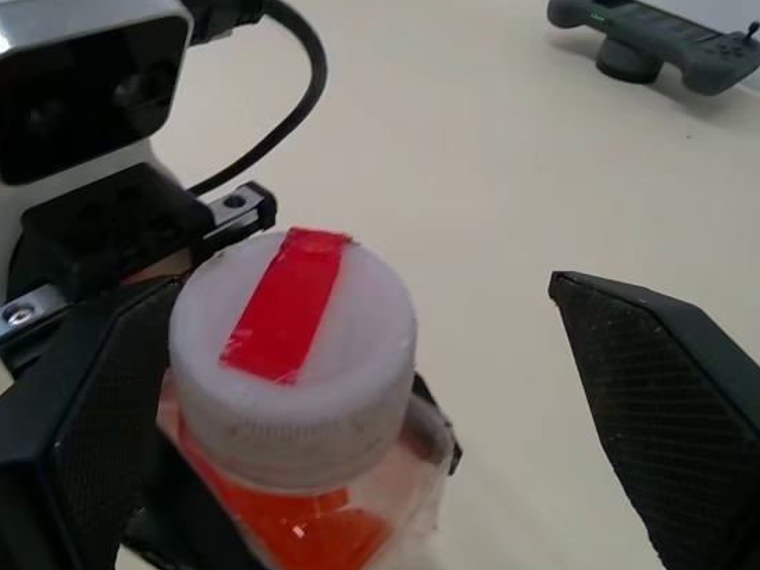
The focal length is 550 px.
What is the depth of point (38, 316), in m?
0.120
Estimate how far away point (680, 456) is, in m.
0.068
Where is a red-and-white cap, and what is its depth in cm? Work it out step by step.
Position in the image: (292, 324)
Edges: (279, 491), (302, 231)
Span in the image = √((302 − 279)² + (491 − 231)²) = 261 px
Actual span ≈ 4.5 cm
Distance from the camera = focal length × actual span ÷ span in the image = 550 × 4.5 ÷ 261 = 9.5 cm
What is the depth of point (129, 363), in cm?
7.6
